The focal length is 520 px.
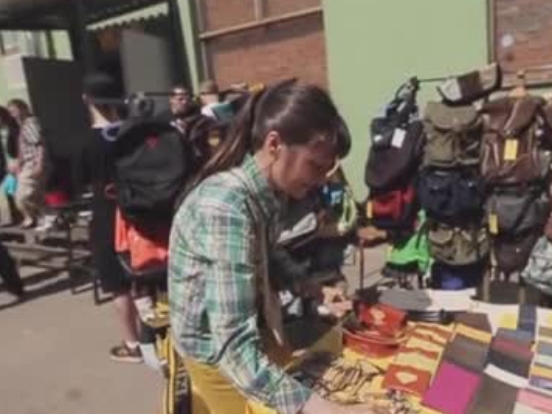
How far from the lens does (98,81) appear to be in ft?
11.3

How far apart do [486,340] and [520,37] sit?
12.3 ft

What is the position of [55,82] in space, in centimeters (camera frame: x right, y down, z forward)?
(-254, -144, 647)

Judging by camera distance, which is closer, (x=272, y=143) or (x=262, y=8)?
(x=272, y=143)

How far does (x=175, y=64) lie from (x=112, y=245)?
15.0 feet

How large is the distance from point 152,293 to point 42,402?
38.7 inches

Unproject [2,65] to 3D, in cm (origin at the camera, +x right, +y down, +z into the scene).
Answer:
(-502, -261, 1044)

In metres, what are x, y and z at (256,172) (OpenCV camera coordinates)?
(-0.04, -0.08, 1.30)

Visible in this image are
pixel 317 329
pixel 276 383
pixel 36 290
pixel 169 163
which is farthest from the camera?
pixel 36 290

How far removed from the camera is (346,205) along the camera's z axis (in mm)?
3483

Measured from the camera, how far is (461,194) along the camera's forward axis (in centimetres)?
305

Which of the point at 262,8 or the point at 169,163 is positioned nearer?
the point at 169,163

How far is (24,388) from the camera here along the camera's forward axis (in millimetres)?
3485

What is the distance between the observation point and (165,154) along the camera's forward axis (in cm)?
292

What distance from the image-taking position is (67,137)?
21.3 ft

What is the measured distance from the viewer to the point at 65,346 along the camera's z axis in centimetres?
405

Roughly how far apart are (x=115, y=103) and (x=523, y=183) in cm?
257

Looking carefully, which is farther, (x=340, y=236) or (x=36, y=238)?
(x=36, y=238)

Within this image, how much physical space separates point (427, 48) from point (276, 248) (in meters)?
3.83

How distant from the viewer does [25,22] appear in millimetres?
7791

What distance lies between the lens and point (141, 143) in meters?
2.96

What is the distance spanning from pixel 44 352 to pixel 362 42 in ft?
13.3

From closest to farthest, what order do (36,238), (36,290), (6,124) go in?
(36,290), (36,238), (6,124)
